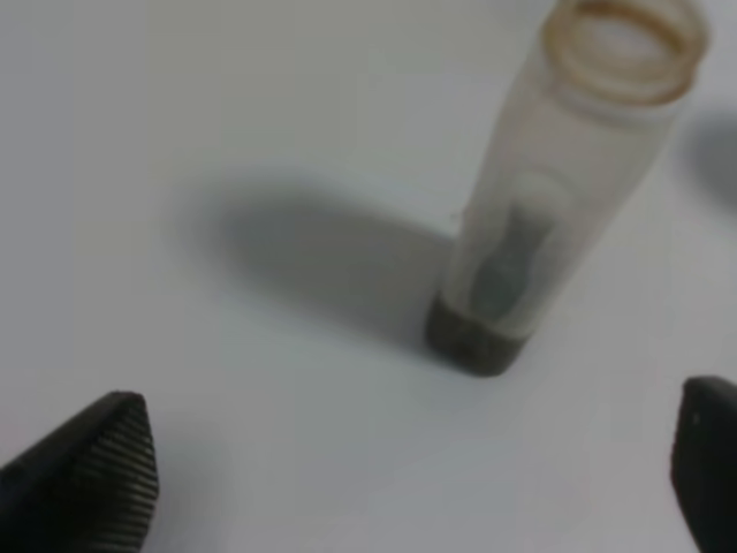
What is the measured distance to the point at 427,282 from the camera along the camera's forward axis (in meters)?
0.310

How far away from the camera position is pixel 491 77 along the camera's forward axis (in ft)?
1.305

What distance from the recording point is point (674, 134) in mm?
385

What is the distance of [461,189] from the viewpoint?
13.56 inches

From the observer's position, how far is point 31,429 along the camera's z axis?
252mm
